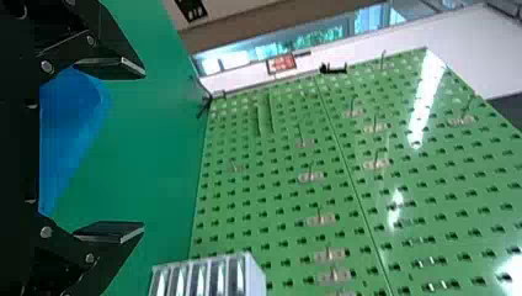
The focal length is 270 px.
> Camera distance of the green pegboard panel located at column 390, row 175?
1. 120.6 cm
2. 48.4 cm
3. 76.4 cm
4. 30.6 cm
3
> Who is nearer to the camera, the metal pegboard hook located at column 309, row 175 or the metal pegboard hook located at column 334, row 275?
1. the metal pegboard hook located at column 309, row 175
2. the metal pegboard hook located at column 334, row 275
2
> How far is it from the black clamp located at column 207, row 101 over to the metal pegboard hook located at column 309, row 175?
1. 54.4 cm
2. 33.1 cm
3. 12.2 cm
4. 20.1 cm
1
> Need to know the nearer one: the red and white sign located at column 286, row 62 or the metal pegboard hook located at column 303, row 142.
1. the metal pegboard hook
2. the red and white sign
1
